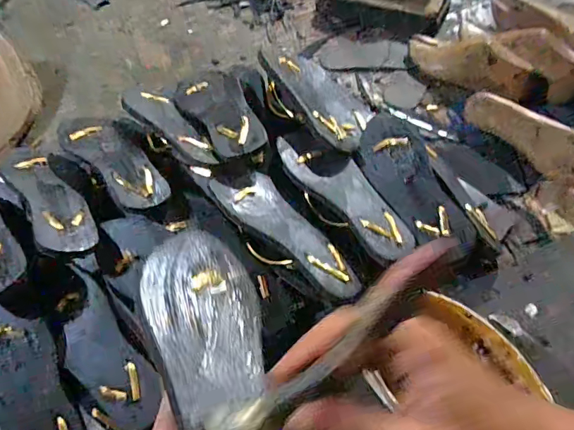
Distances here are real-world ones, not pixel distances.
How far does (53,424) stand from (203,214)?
0.300m

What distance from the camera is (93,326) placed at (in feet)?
1.861

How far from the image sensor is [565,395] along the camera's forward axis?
551 millimetres

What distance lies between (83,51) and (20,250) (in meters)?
0.526

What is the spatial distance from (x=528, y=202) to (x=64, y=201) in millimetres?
648

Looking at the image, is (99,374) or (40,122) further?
(40,122)

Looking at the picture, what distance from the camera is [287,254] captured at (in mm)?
577

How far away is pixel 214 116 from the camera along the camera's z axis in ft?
2.154

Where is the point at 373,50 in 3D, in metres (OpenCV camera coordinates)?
(0.165, -0.314, 0.880)

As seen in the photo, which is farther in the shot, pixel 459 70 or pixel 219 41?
pixel 219 41

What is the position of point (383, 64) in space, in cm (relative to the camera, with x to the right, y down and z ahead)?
(18.0, -28.1, 86.0)

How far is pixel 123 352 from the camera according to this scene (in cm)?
56.8

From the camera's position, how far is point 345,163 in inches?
25.22

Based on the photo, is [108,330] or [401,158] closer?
[108,330]

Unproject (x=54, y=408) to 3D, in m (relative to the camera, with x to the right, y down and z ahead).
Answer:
(-0.270, 0.225, 0.535)

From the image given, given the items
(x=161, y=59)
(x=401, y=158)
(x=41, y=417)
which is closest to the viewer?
(x=41, y=417)

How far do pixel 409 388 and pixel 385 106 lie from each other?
0.631 m

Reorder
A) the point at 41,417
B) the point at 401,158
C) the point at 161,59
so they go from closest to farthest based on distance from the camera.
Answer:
1. the point at 41,417
2. the point at 401,158
3. the point at 161,59

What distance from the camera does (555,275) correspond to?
2.016ft

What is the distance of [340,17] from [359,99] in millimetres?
233

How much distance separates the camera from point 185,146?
62.7cm

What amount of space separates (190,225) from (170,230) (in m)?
0.026

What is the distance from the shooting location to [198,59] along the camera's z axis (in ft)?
2.955
